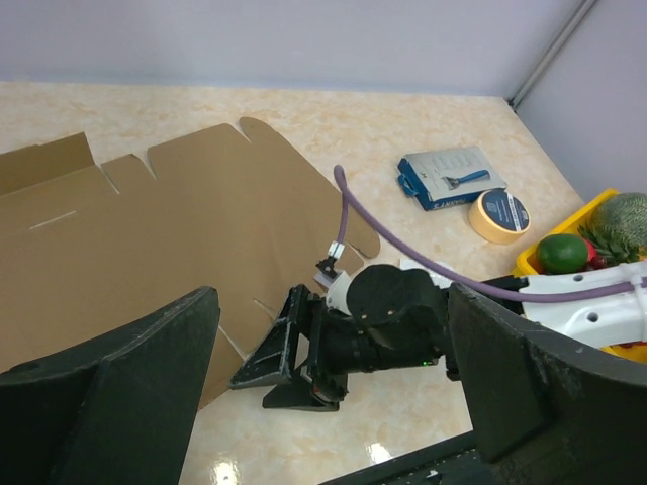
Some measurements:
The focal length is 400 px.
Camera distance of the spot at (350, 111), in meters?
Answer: Roughly 0.836m.
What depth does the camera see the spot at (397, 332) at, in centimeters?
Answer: 31.6cm, roughly.
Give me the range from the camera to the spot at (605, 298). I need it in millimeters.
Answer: It's roughly 300mm from the lens.
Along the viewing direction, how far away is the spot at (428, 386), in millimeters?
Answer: About 534mm.
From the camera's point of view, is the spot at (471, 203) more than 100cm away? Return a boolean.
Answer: false
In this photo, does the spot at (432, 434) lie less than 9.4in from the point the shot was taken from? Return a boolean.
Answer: false
